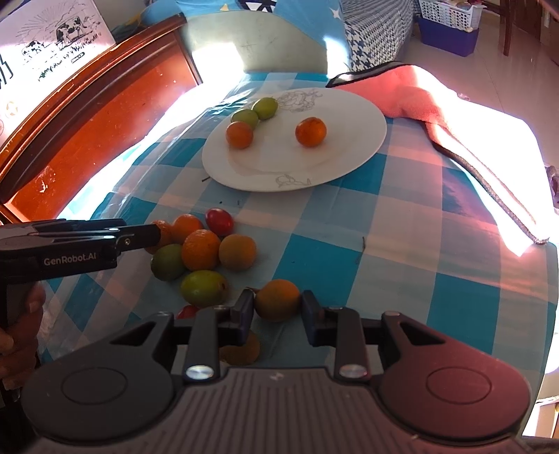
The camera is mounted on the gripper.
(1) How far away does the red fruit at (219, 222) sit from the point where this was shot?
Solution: 21.2 centimeters
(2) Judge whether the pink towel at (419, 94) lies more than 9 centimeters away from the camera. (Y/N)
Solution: Y
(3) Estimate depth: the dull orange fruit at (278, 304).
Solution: 13.6 centimeters
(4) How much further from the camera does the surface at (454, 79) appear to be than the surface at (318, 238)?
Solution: 67.9 centimeters
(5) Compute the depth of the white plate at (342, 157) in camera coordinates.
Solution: 22.5 centimeters
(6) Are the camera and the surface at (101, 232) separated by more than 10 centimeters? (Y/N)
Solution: Y
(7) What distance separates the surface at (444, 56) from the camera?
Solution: 102.8 centimeters
